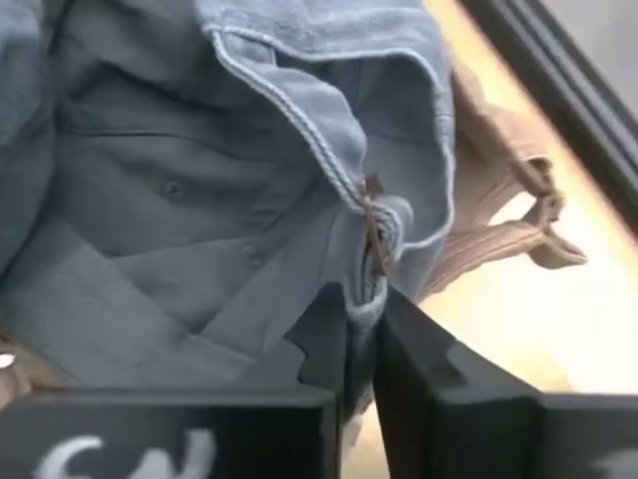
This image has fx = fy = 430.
Now find how far point [503, 423] is from point [310, 367]. Give it in centimetres. Answer: Approx. 2.9 centimeters.
Guess how far point [503, 423] is from the lens. Give it in centimetres. Answer: Approx. 4.5 centimeters.
Find the depth of point [200, 313]. Give it in centimetres. Answer: Approx. 14.5 centimeters.
